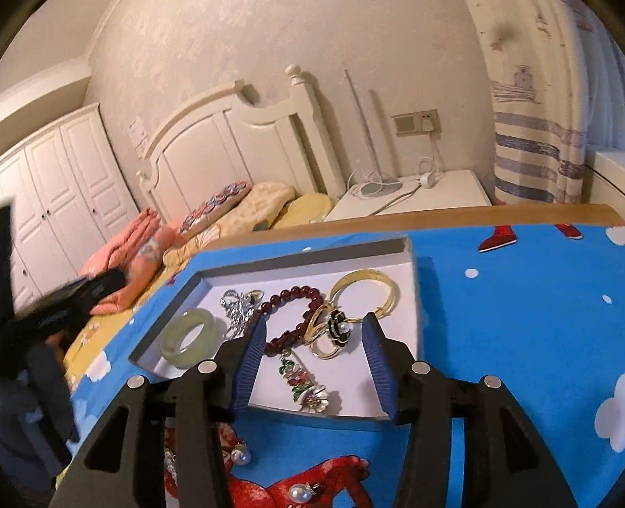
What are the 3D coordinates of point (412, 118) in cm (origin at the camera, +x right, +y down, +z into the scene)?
(36.9, -50.4, 76.9)

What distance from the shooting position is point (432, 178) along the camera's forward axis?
2.450ft

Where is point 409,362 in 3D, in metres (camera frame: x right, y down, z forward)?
(0.035, 0.039, 0.079)

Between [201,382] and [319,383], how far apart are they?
0.388ft

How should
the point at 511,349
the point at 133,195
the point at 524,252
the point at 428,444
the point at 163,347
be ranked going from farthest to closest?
1. the point at 133,195
2. the point at 163,347
3. the point at 524,252
4. the point at 511,349
5. the point at 428,444

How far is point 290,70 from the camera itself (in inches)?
30.08

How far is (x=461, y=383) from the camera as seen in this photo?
0.219 feet

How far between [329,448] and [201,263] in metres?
0.395

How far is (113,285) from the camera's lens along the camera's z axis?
0.473 ft

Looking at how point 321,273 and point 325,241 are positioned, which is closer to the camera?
point 321,273

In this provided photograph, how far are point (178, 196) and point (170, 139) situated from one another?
41.6 centimetres

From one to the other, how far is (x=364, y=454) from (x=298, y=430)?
0.159 feet

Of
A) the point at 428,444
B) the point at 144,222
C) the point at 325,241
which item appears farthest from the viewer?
the point at 144,222

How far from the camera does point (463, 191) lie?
0.645 meters

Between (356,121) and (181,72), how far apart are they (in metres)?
1.042

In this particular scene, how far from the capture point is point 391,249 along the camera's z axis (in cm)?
23.7

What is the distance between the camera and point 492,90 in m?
0.421

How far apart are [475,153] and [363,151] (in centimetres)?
44.9

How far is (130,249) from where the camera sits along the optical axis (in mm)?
933

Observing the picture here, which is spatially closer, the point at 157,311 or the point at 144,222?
the point at 157,311

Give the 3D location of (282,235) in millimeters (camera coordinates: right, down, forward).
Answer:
(-51, -31, 414)

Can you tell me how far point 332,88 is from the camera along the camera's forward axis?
0.816 m

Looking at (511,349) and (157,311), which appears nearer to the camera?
(511,349)
